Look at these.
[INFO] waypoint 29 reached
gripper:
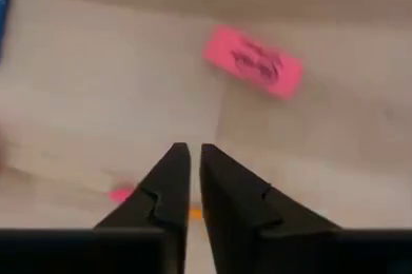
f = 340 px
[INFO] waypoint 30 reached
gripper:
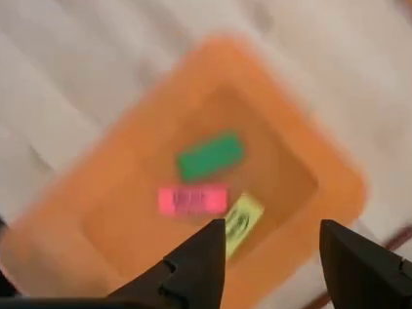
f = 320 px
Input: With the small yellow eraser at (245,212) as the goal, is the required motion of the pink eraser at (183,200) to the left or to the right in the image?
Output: Right.
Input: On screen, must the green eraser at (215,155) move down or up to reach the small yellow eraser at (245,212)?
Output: Down.
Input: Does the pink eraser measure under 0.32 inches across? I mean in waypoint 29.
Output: No.
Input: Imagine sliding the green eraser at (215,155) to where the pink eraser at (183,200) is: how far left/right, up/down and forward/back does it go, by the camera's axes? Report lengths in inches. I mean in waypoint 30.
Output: Left: 0.9 inches / down: 1.3 inches / forward: 0.1 inches.
